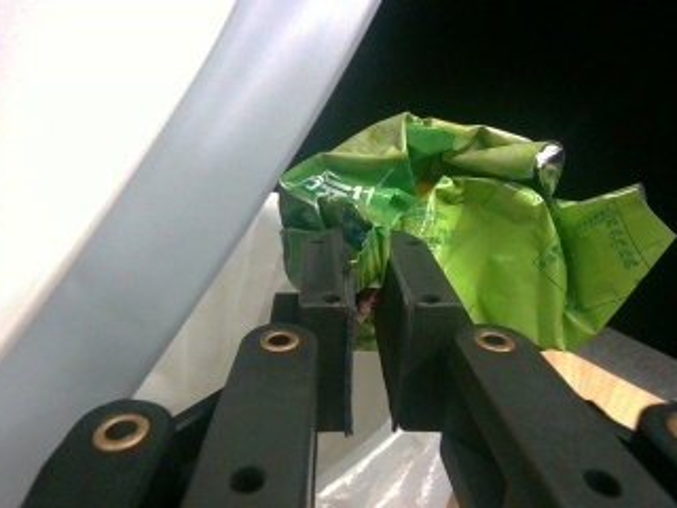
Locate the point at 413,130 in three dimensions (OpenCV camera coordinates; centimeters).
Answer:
(2.3, -3.9, 14.6)

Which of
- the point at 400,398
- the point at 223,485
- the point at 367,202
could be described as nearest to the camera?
the point at 223,485

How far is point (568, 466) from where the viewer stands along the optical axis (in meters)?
0.05

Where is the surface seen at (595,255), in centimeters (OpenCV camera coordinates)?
(7.0, 0.0, 12.9)

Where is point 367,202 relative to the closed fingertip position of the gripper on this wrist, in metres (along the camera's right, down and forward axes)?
(0.004, -0.022, 0.016)

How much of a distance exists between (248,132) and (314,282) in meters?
0.03

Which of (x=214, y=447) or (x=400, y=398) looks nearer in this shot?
(x=214, y=447)

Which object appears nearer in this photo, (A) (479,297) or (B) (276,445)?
(B) (276,445)

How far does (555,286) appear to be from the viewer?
125 millimetres

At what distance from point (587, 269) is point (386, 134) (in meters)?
0.07

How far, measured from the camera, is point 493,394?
0.204ft

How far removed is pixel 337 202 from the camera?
0.13m

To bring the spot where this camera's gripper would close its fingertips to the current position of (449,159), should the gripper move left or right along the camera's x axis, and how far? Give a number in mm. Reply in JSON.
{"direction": "right", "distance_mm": 30}

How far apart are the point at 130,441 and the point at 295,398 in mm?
21

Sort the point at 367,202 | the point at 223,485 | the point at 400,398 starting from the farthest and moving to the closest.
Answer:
the point at 367,202 > the point at 400,398 > the point at 223,485

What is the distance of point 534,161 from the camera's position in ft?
0.43

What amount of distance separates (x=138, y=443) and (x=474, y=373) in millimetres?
46

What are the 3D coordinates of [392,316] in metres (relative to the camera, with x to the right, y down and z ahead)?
(0.010, 0.012, 0.089)

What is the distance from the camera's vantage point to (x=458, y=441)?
7.6cm

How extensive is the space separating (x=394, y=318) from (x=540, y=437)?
37mm

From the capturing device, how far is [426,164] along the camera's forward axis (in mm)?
147

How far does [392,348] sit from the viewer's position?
0.09m

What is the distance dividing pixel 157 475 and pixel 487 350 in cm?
4.9

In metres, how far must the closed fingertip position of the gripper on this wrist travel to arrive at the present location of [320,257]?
0.02

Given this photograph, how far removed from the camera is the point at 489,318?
13.5 cm
